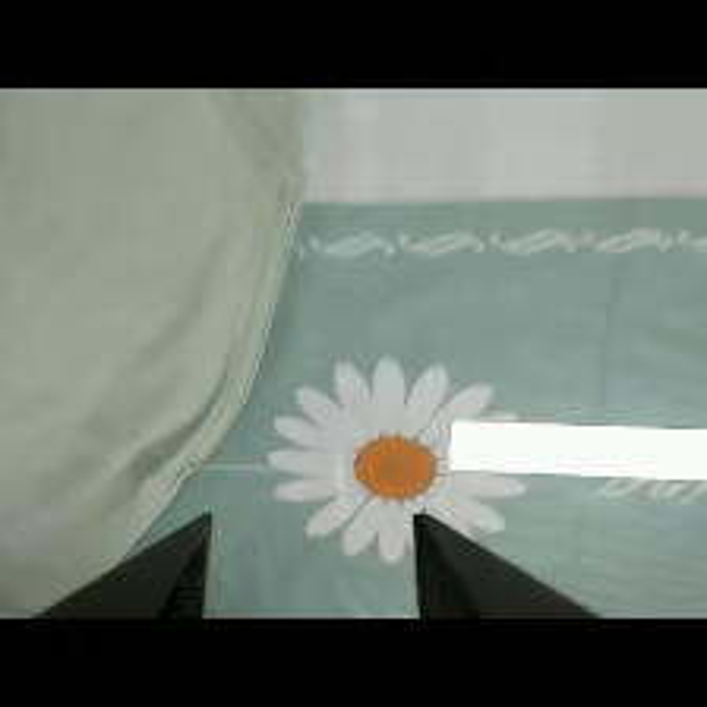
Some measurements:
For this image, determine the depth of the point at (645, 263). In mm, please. Around 300 millimetres.
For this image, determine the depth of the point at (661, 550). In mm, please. Around 375 millimetres.
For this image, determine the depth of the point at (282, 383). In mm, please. Around 341 millimetres.
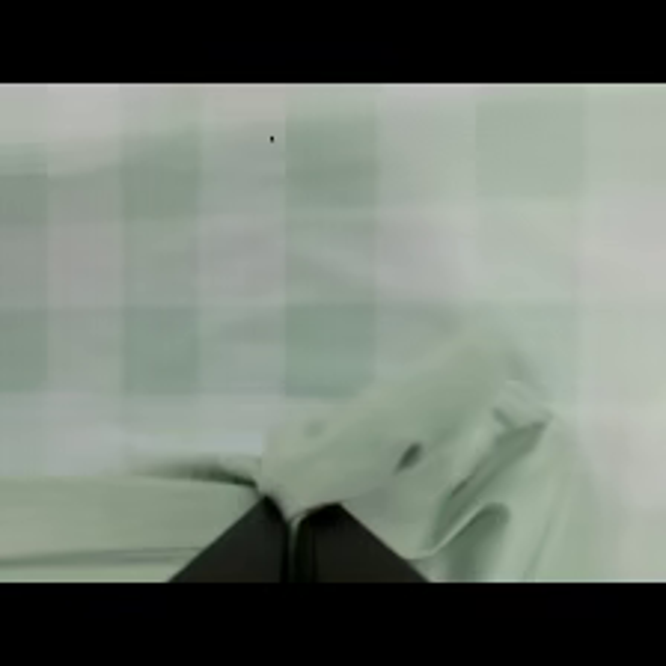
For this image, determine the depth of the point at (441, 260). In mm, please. Around 275 millimetres.
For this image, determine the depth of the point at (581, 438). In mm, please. Around 265 millimetres.
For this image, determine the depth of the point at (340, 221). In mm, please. Around 284 millimetres.
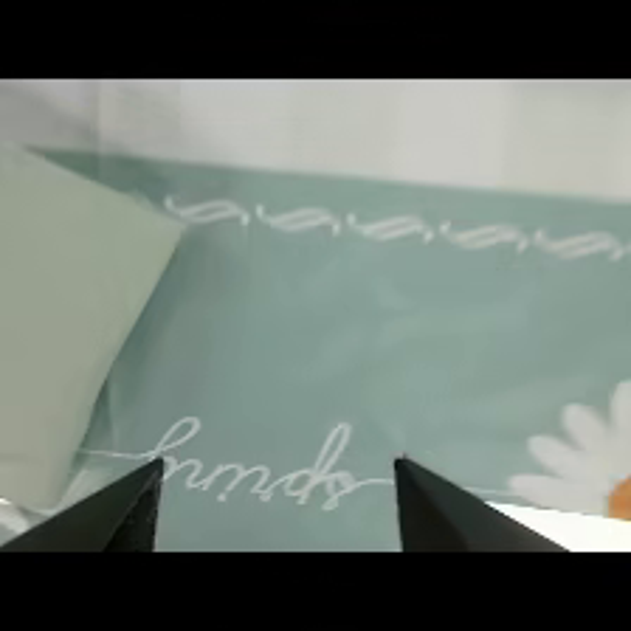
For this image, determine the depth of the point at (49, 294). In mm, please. Around 279 millimetres.
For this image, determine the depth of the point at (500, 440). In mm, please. Around 287 millimetres.
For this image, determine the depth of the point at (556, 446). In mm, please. Around 286 millimetres.
